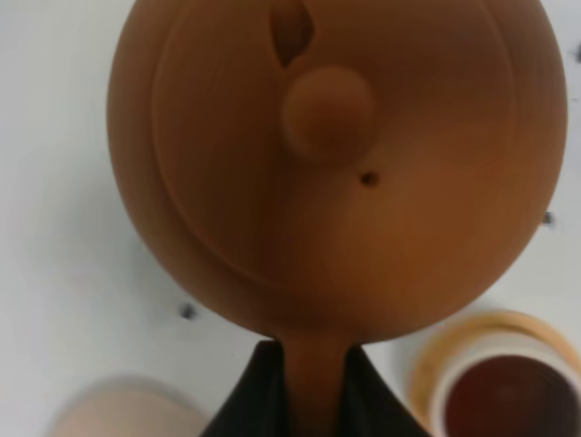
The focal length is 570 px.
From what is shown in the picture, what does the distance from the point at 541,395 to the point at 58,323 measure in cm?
23.5

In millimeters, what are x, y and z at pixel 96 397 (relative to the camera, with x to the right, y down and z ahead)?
(-98, 91, 295)

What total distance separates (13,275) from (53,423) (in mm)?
81

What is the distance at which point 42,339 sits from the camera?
1.010ft

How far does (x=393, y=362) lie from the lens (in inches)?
10.00

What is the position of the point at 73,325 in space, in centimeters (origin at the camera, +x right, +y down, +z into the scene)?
(-11.3, 5.6, 30.3)

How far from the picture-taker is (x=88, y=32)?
0.32 metres

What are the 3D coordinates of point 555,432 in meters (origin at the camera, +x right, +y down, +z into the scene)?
(0.104, 0.084, 0.227)

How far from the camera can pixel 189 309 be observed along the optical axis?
28.5 cm

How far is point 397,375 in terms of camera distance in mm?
253

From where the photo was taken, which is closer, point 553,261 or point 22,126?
point 553,261

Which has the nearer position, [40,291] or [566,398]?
[566,398]

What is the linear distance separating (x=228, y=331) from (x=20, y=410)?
0.13 meters

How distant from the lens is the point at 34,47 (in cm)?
32.5

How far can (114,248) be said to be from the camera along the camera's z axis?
30.0cm

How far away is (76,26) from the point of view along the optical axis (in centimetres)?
31.8

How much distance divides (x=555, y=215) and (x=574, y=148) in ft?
0.09

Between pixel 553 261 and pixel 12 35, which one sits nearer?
pixel 553 261

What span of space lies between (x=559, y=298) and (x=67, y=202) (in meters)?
0.24

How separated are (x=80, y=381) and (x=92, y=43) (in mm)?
180

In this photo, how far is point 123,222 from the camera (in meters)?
0.30
